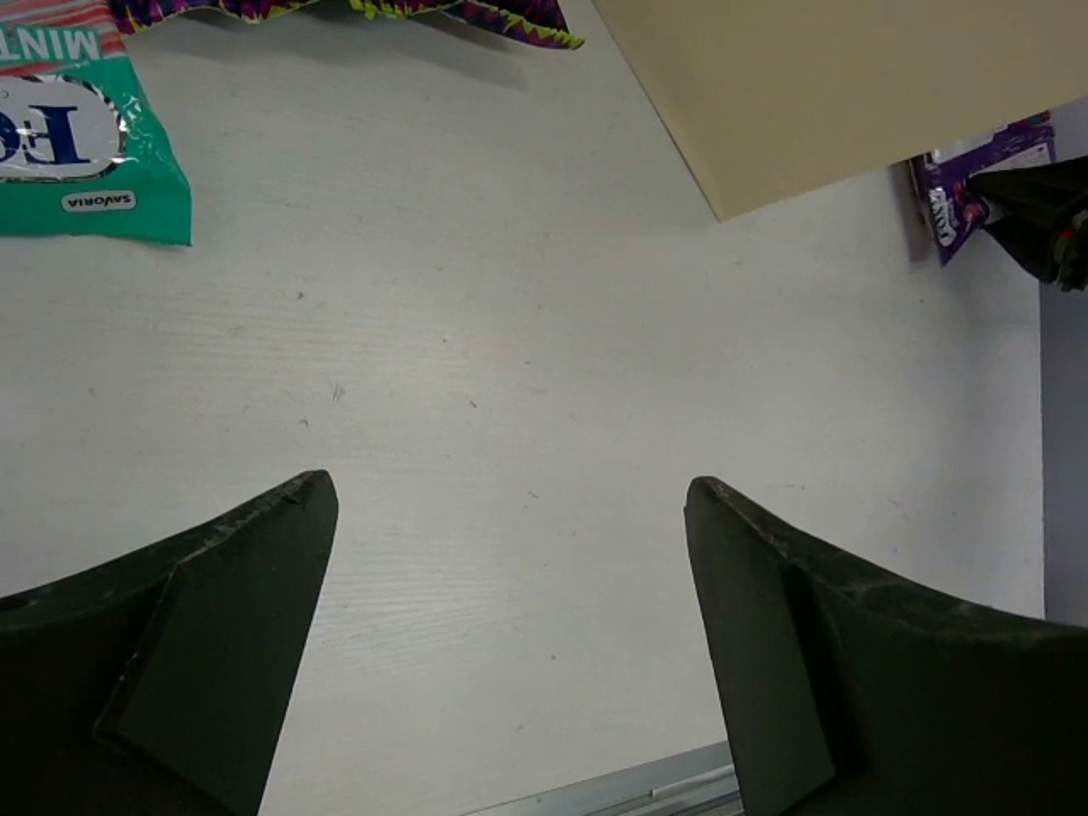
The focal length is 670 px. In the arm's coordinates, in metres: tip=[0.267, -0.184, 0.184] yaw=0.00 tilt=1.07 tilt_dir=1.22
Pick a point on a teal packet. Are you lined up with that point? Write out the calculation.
Teal packet: pixel (89, 165)
Where the gripper would land if it went straight down: (316, 478)
Error right in the picture ≈ -0.089 m
Error up in the picture ≈ 0.109 m
Picture right, in the arm's axes = (cos(yaw), sin(yaw)) = (cos(0.00), sin(0.00)) = (1.000, 0.000)
Picture up, in the arm's axes = (-sin(yaw), cos(yaw)) = (0.000, 1.000)
Move = error right × picture right + error up × picture up = -0.089 × (1.000, 0.000) + 0.109 × (0.000, 1.000) = (-0.089, 0.109) m
Goal = tip + move = (0.267, -0.184) + (-0.089, 0.109) = (0.178, -0.075) m
Length of the move = √((-0.089)² + 0.109²) = 0.141 m
Lined up (within 0.02 m)? 0.141 ≥ 0.02, so no
